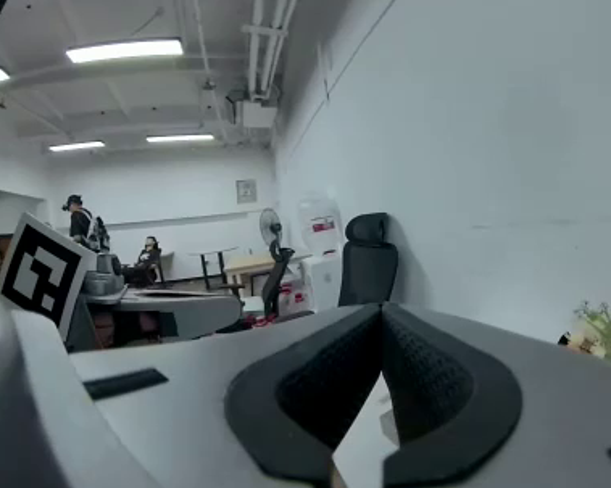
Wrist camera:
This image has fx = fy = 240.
Between the spot at pixel (498,52) and the spot at pixel (265,84), what's closest to the camera? the spot at pixel (498,52)
Between the spot at pixel (347,245) and the spot at pixel (263,215), what's closest to the camera? the spot at pixel (347,245)
Between the spot at pixel (197,45) and the spot at pixel (389,165), what's closest to the camera? the spot at pixel (389,165)
Please tell me the depth of the spot at pixel (194,36) as seen from the camera. ~2.47 meters
